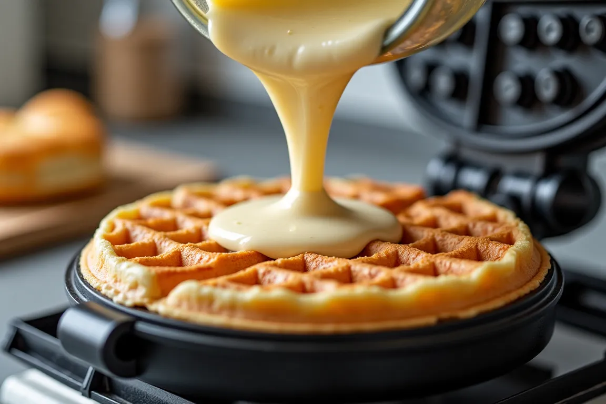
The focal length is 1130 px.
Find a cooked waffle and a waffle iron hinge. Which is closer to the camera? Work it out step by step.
Cooked waffle: pixel (310, 284), depth ≈ 41.0 cm
Waffle iron hinge: pixel (523, 185), depth ≈ 55.1 cm
Comparison: 41.0 < 55.1
Answer: cooked waffle
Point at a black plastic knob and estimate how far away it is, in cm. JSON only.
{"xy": [558, 31], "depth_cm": 52.5}
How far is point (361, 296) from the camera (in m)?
0.389
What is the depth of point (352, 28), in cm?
43.7
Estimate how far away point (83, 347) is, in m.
0.387
